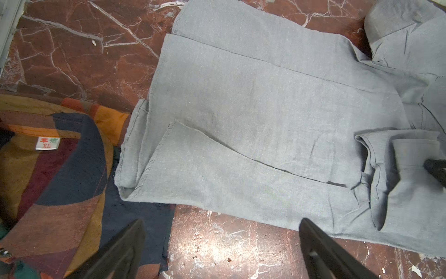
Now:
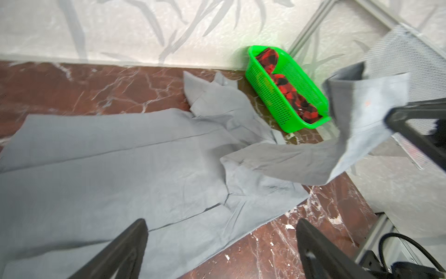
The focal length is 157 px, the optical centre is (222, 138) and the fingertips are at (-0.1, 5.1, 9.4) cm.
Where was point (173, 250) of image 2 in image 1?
[282, 199]
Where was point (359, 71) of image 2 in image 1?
out of view
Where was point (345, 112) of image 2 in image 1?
out of view
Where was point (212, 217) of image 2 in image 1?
[333, 195]
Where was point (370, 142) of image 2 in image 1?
out of view
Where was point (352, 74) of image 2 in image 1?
out of view
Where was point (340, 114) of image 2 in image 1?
out of view
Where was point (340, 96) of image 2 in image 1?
out of view
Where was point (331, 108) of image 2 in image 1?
out of view
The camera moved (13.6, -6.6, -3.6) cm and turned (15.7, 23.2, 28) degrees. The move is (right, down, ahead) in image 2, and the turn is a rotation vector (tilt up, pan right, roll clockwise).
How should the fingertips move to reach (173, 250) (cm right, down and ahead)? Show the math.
In image 1: (282, 199)
Lens distortion: small
Without the rotation = (282, 199) rotated by (-15.7, -23.2, -28) degrees = (253, 221)
Disparity in x = 253 - 173 = 80 px
Pixels from centre = 253 - 222 = 31 px
Depth = (focal length * move right - pixels from centre * move ahead) / disparity = (157 * 13.6 - 31 * (-3.6)) / 80 = (2135.2 - (-111.6)) / 80 = 2246.8 / 80 = 28.1 cm
Right of the camera ≈ -8.8 cm
Down from the camera ≈ 18.7 cm
Offset = (right, down, depth) - fingertips = (-8.8, 18.7, 28.1) - (-0.1, 5.1, 9.4) = (-8.7, 13.6, 18.7) cm
Between the fingers? no
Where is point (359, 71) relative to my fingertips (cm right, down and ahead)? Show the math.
In image 1: out of view, so can't triangulate
Estimated depth ≈ 17.1 cm
Right of the camera ≈ 15.0 cm
Down from the camera ≈ -6.9 cm
Offset = (right, down, depth) - fingertips = (15.0, -6.9, 17.1) - (-0.1, 5.1, 9.4) = (15.1, -12.0, 7.7) cm
Between the fingers? no
